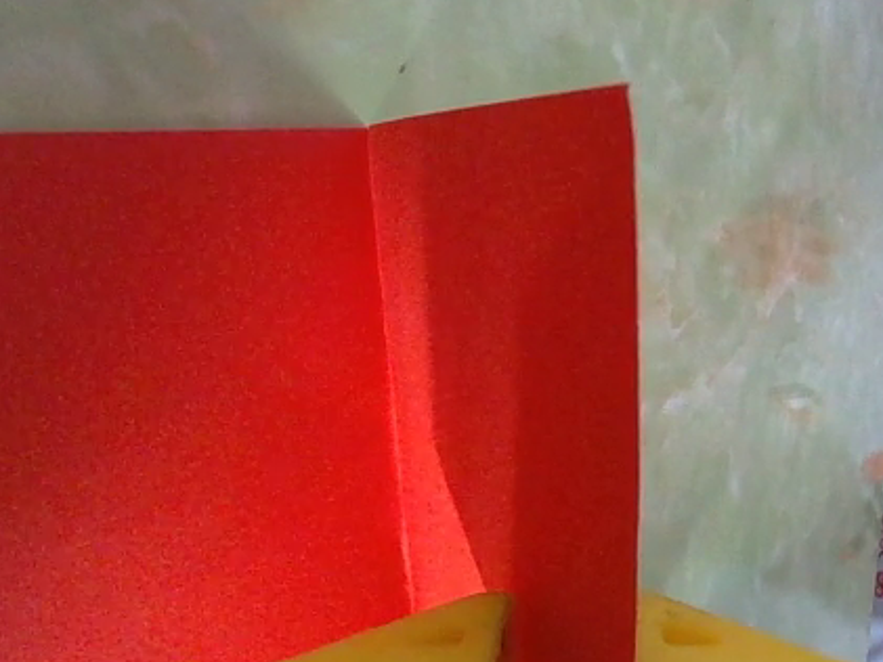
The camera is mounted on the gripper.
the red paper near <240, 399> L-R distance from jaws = Left: 5.0 cm
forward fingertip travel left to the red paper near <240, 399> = 3.5 cm
